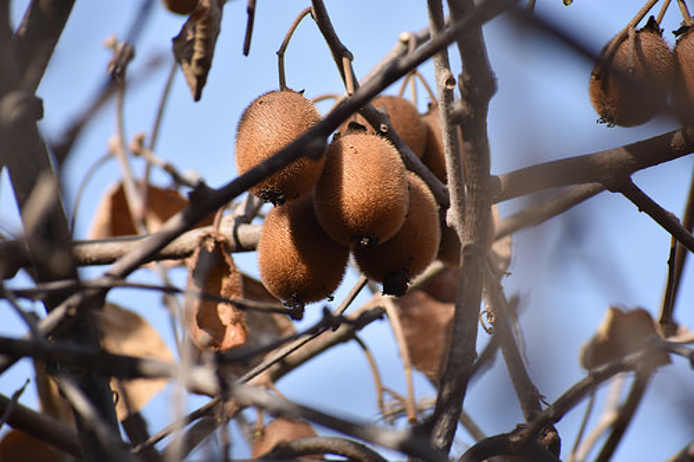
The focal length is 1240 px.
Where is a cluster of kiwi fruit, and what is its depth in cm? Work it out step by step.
Pixel: (337, 200)
Endpoints: (257, 100), (407, 283)
Size in the image = √((407 - 257)² + (283 - 100)²) = 237 px
Physical size ≈ 12.2 cm
Depth = focal length × physical size / size in the image = 1240 × 12.2 / 237 = 63.8 cm
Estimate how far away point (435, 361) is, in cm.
95.1
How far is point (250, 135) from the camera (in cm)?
62.8
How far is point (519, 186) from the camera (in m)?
0.666
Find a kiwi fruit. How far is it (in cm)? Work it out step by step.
Pixel: (405, 243)
Endpoints: (383, 293), (432, 194)
Size in the image = √((432 - 383)² + (293 - 194)²) = 110 px
Physical size ≈ 5.8 cm
Depth = focal length × physical size / size in the image = 1240 × 5.8 / 110 = 65.4 cm
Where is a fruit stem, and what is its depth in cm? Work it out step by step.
Pixel: (285, 47)
Endpoints: (279, 88), (301, 10)
Size in the image = √((301 - 279)² + (88 - 10)²) = 81 px
Physical size ≈ 4.5 cm
Depth = focal length × physical size / size in the image = 1240 × 4.5 / 81 = 68.9 cm
